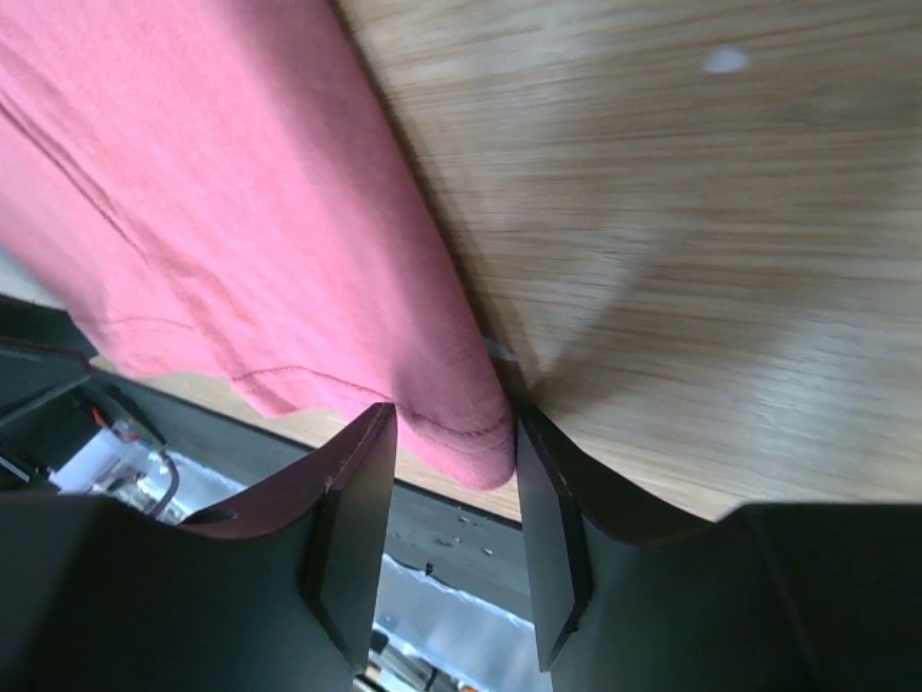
Query: By how much, and which way, is the cloth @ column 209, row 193 off to the side of the gripper?
[A] right 6.1 cm [B] left 6.1 cm
Result: [B]
Query: The cloth is how far from the camera?
[A] 9.6 cm [B] 29.8 cm [C] 14.0 cm [D] 20.4 cm
Result: [C]
